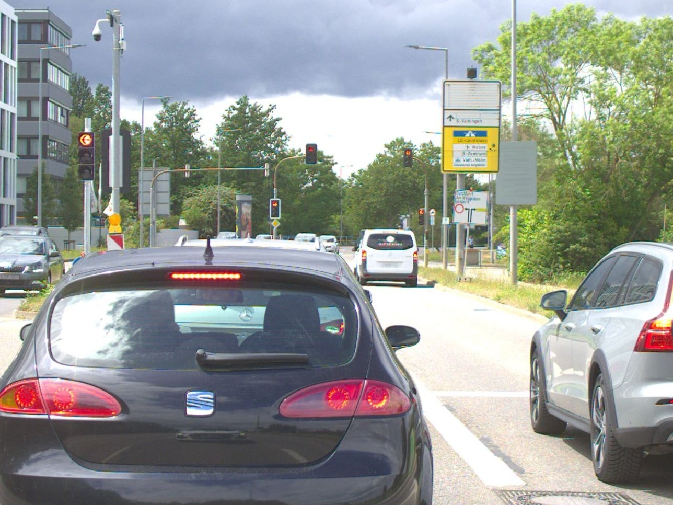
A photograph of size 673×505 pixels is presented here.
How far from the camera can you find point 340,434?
636 cm

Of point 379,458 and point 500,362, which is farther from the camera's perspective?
point 500,362

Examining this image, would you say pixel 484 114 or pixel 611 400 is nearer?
pixel 611 400

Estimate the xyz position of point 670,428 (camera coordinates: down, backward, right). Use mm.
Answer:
(988, -10135, 1882)

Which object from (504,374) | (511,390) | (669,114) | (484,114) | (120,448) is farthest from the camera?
(669,114)

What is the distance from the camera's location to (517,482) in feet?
36.4

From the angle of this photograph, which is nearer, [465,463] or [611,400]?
[611,400]

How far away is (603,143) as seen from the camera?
3139 inches

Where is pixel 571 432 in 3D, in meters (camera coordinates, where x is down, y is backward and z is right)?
(1.37, -13.75, 1.80)

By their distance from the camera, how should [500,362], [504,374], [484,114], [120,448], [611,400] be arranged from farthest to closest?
[484,114] → [500,362] → [504,374] → [611,400] → [120,448]

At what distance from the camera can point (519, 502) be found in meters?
10.4

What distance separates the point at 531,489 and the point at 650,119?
227ft

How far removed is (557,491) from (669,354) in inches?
45.1

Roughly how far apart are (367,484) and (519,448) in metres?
6.85

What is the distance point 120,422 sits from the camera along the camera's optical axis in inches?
250

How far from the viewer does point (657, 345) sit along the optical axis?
1038cm

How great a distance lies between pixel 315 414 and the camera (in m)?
6.41

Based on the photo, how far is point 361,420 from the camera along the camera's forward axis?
250 inches

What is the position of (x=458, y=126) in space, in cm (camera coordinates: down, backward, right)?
(-470, -6739, 457)

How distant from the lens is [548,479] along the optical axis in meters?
11.2

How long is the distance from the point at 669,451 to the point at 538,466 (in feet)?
5.91

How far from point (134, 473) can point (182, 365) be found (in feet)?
2.19

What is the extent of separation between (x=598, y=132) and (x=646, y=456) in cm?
6975
